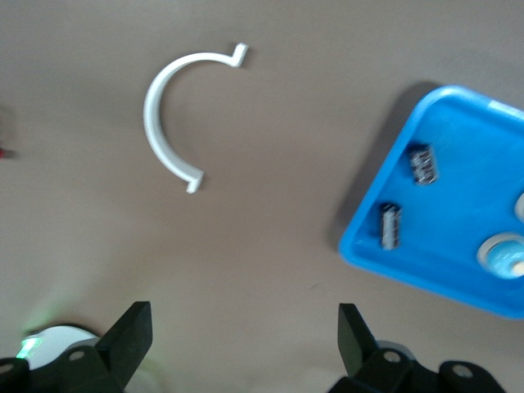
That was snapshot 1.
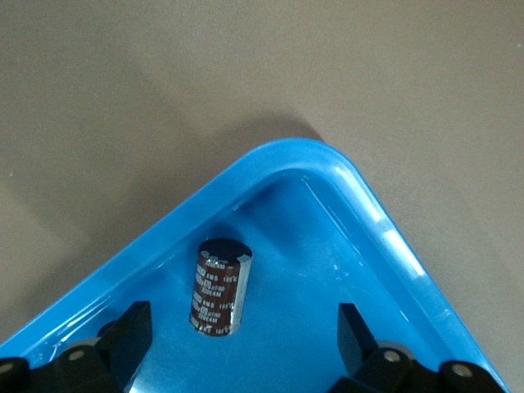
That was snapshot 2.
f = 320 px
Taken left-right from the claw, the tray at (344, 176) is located 46 mm right.
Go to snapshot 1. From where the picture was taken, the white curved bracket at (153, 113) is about 399 mm away.
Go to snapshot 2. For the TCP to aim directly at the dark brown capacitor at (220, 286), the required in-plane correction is 12 mm left and 18 mm up.
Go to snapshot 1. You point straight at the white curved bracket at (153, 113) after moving 130 mm left and 150 mm up.
